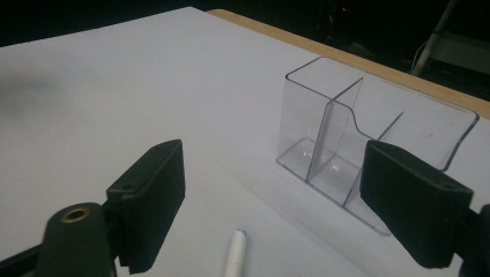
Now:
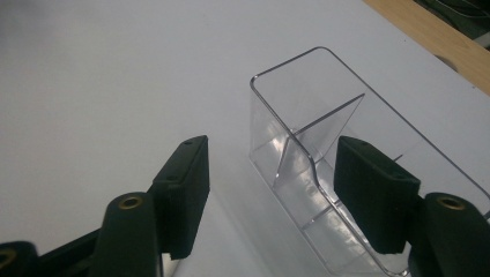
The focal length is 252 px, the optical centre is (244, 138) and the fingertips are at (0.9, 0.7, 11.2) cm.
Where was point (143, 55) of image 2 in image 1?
[157, 105]
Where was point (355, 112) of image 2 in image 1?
[360, 88]
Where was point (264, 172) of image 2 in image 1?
[294, 170]
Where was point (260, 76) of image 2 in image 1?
[291, 73]
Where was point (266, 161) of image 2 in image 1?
[296, 160]
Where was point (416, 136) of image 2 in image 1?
[413, 92]
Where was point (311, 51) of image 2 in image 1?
[317, 59]
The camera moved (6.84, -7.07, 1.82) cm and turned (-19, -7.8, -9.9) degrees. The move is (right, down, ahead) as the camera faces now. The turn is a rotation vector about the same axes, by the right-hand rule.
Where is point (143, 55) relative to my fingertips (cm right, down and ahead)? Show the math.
Match in image 1: (157, 105)
Lens distortion: small
Without the rotation = (157, 105) rotated by (19, 7.8, 9.9) degrees = (201, 3)
Shift in x = 201 - 143 = 58 px
Pixels from centre = 201 - 244 = -43 px
Depth = (focal length * move right - pixels from centre * move ahead) / shift = (252 * 6.84 - (-43) * 1.82) / 58 = (1723.68 - (-78.26)) / 58 = 1801.94 / 58 = 31.1 cm
Right of the camera = (x - centre x) * depth / focal length = (143 - 244) * 31.1 / 252 = -12.5 cm
Down from the camera = (y - centre y) * depth / focal length = (55 - 138) * 31.1 / 252 = -10.2 cm
From the fingertips = (right, down, depth) - fingertips = (-12.5, -10.2, 31.1) - (0.9, 0.7, 11.2) = (-13.4, -10.9, 19.9) cm
Between the fingers? no
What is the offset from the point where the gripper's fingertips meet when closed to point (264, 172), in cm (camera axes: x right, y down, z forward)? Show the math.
Match in image 1: (294, 170)
Lens distortion: small
Without the rotation = (294, 170) rotated by (19, 7.8, 9.9) degrees = (332, 97)
Shift in y = 97 - 172 = -75 px
Pixels from centre = 97 - 138 = -41 px
Depth = (focal length * move down - pixels from centre * move ahead) / shift = (252 * (-7.07) - (-41) * 1.82) / (-75) = (-1781.64 - (-74.62)) / (-75) = -1707.02 / (-75) = 22.8 cm
Right of the camera = (x - centre x) * depth / focal length = (264 - 244) * 22.8 / 252 = 1.8 cm
Down from the camera = (y - centre y) * depth / focal length = (172 - 138) * 22.8 / 252 = 3.1 cm
From the fingertips = (right, down, depth) - fingertips = (1.8, 3.1, 22.8) - (0.9, 0.7, 11.2) = (0.9, 2.4, 11.6) cm
Between the fingers? no
